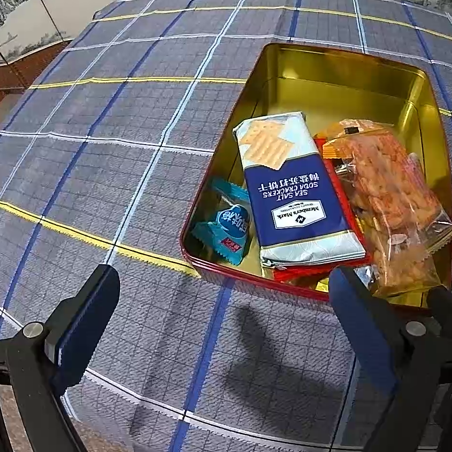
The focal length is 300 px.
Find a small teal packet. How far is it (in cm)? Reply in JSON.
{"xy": [224, 234], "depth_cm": 20.4}
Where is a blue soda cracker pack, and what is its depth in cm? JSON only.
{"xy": [303, 226], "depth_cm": 15.9}
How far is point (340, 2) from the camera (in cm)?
42.4
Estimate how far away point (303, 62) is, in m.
0.286
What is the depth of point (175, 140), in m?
0.292
